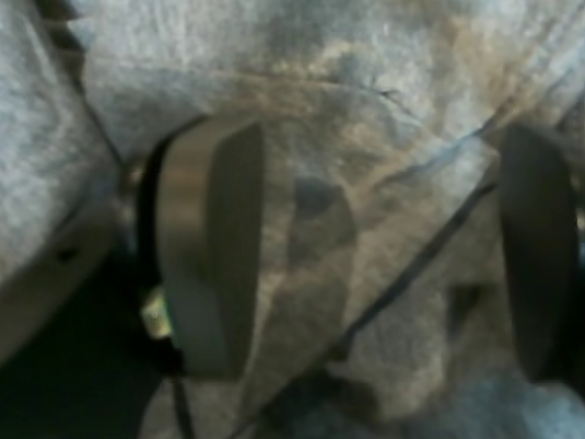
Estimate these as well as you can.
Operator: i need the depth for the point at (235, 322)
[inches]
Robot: 3.9 inches.
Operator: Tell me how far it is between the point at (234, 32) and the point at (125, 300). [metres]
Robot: 0.077 metres.
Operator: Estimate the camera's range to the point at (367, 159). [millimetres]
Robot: 132 millimetres.
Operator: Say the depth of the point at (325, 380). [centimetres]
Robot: 15.3 centimetres.
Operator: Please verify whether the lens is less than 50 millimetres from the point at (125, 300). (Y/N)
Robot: N.
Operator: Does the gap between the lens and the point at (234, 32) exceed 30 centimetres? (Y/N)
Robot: N.
